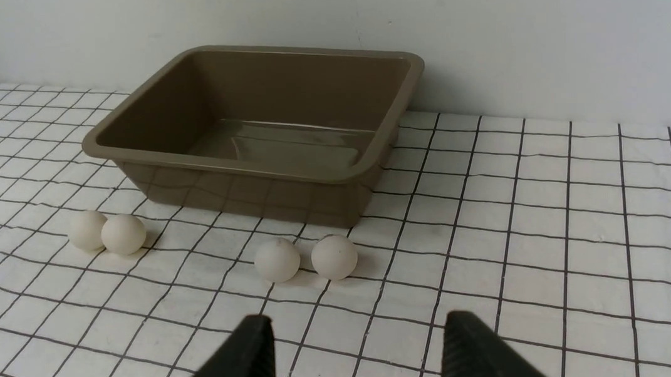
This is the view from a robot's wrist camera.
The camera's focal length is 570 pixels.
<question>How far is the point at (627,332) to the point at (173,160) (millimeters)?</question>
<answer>387</answer>
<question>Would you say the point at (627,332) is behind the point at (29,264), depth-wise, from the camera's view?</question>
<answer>No.</answer>
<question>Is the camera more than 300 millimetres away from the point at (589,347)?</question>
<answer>Yes.</answer>
